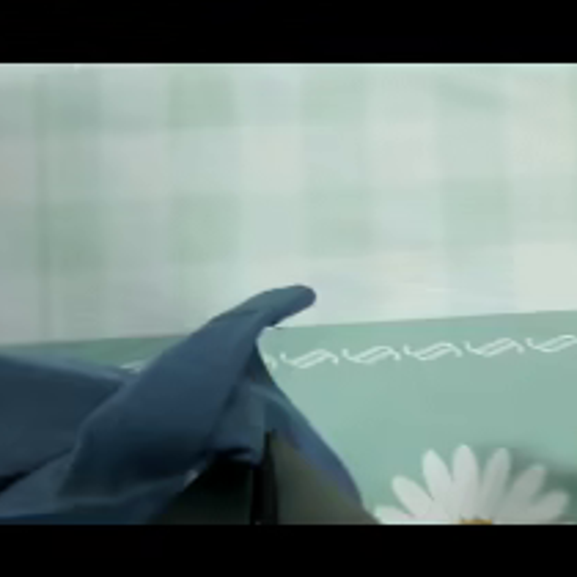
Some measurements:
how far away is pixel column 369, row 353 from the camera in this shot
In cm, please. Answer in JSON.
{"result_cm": 36.9}
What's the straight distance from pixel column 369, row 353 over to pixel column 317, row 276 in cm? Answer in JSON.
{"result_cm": 5.5}
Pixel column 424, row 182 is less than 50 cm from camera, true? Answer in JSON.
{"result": true}
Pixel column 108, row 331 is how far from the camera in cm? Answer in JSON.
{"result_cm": 36.5}
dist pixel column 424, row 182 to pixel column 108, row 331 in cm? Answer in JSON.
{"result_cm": 20.7}
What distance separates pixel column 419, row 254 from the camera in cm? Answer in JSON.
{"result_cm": 37.9}
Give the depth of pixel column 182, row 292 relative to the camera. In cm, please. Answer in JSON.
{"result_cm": 37.0}
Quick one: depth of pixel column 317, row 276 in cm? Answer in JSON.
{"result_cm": 37.5}
